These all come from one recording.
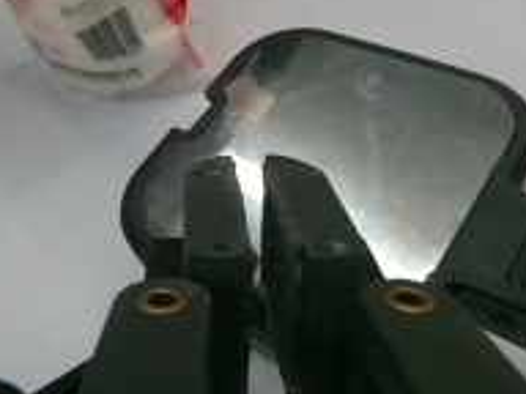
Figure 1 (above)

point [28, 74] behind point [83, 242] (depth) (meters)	0.070
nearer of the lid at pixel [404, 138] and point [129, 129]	lid at pixel [404, 138]
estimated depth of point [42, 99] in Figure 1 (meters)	0.298
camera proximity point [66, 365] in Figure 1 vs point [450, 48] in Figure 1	point [66, 365] in Figure 1
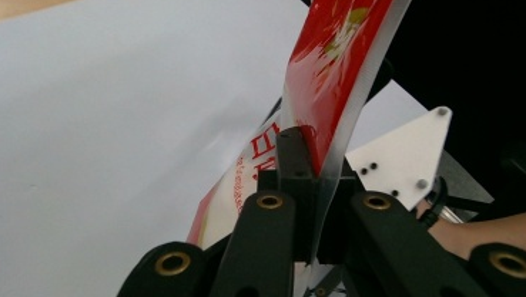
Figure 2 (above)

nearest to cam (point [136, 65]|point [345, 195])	point [345, 195]
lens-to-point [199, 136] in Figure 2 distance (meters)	0.344
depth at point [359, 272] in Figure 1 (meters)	0.079
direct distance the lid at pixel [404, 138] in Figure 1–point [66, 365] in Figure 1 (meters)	0.147
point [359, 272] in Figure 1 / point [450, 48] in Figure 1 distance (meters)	0.205
